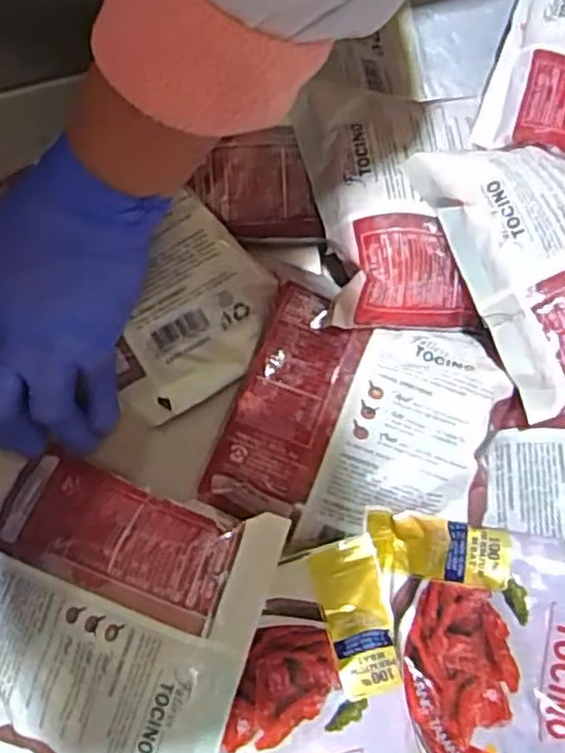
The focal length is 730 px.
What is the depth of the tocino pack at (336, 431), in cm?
36.9
